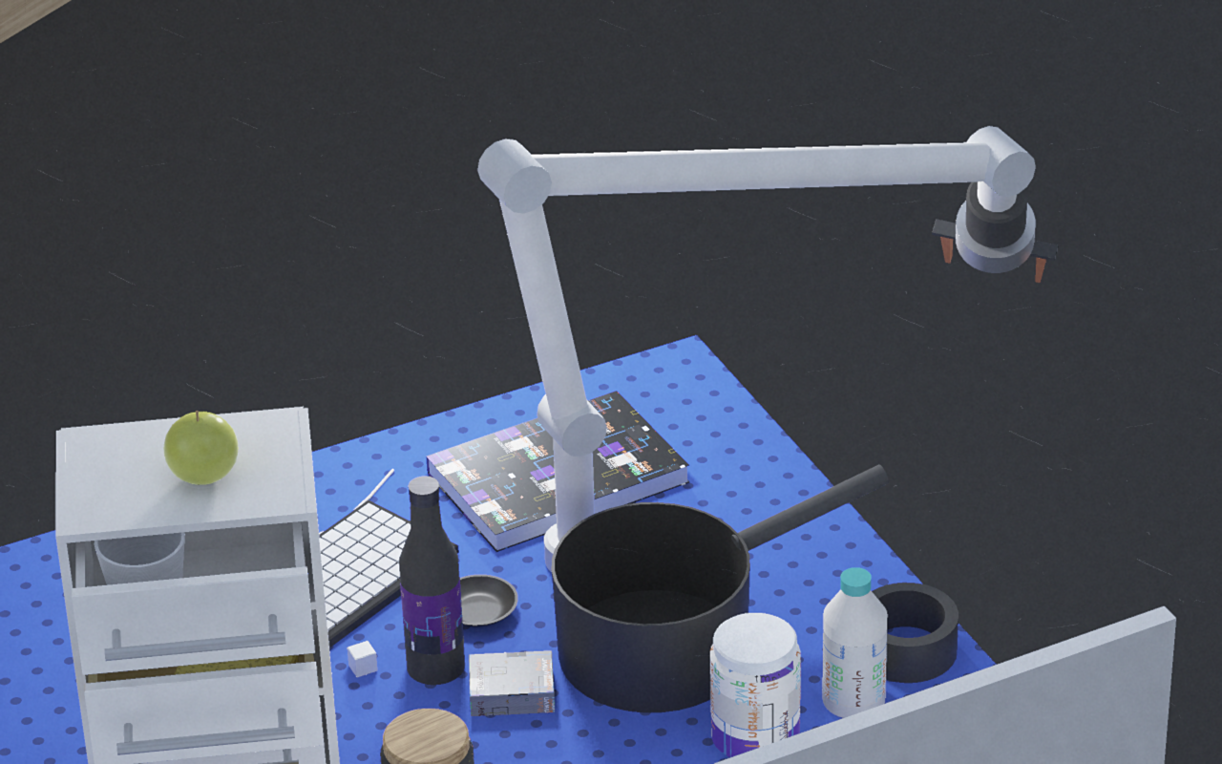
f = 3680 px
Query: Estimate depth: the book seen at (523, 473). (in centimetres)
Result: 397
Query: Depth estimate for the bottle seen at (431, 591), please. (in centimetres)
Result: 366
Query: Which has the lower depth value, point (964, 94) or the jar seen at (754, 683)?
Result: jar seen at (754, 683)
Query: Camera-to-point (7, 754) range? (in centimetres)
Result: 366
Query: How far does the camera sit from point (573, 155)? (in centimetres)
Result: 359
Query: Estimate how far from the lens point (149, 629) is. (in centimetres)
Result: 324
Query: How far is point (524, 215) from where the picture was taken? (in centimetres)
Result: 358
Query: What's the distance to point (1043, 286) from the camera position? (in centimetres)
Result: 557
